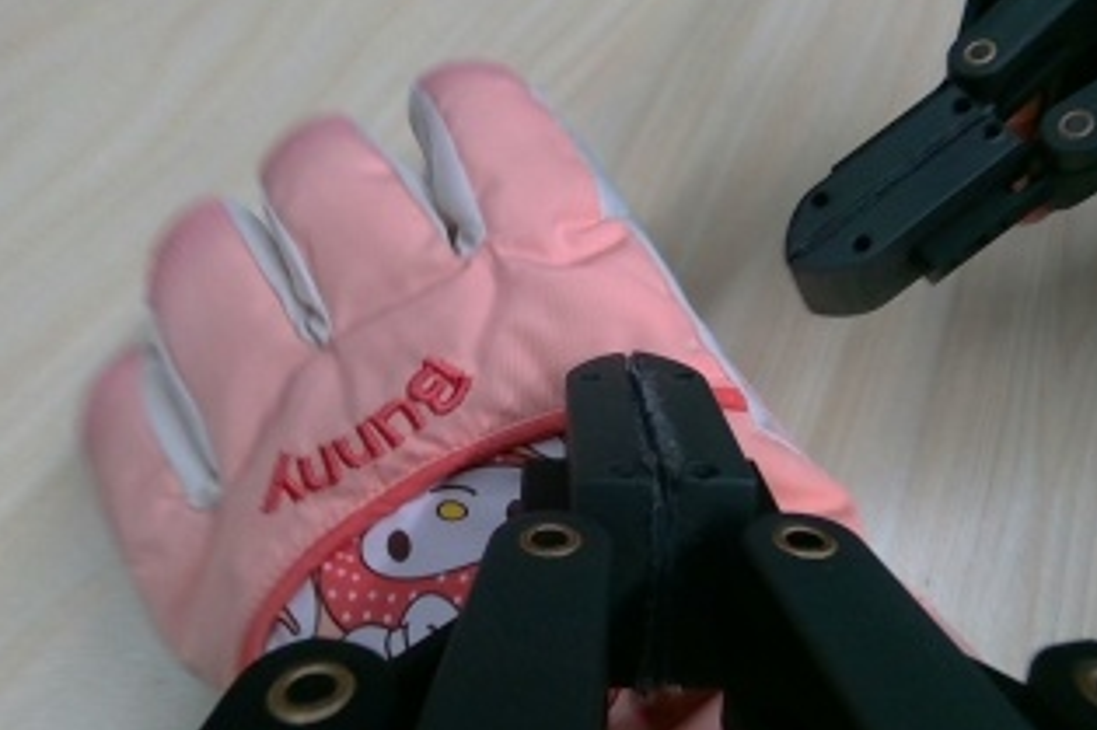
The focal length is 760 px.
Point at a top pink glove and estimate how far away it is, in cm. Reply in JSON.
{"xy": [379, 319], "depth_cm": 11.4}
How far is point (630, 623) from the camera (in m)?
0.081
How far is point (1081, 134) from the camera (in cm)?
12.0
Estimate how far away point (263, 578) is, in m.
0.095
